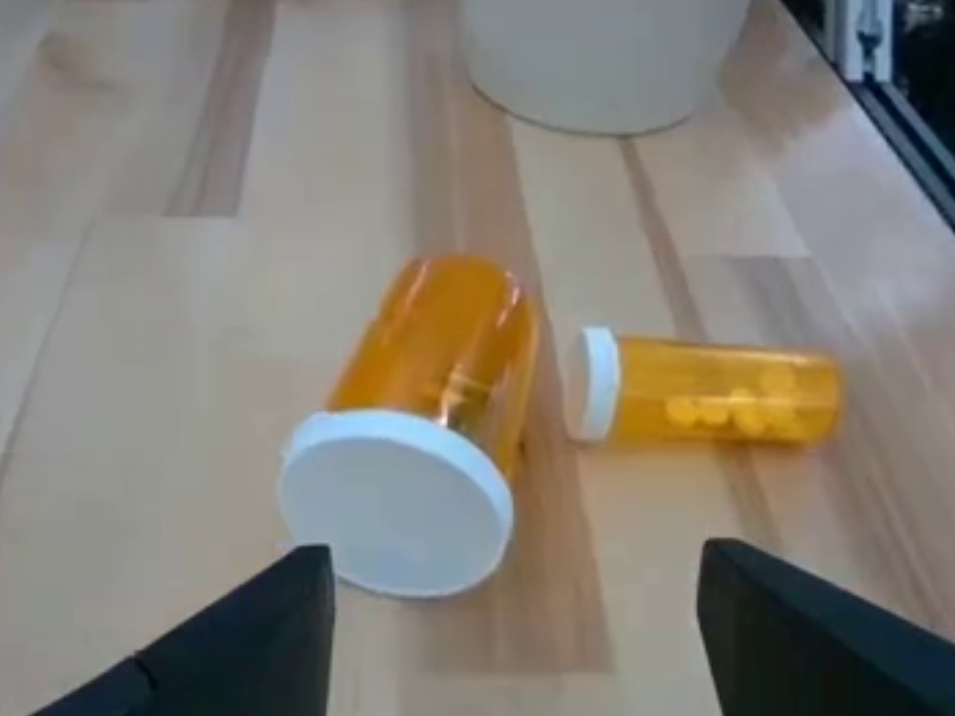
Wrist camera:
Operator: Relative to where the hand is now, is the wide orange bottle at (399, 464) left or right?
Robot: left
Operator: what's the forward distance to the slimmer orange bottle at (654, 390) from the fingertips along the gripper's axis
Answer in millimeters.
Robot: 101
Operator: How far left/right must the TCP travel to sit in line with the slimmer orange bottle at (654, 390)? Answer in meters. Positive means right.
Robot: 0.041
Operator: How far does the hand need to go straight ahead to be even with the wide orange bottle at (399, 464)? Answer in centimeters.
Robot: 5.2
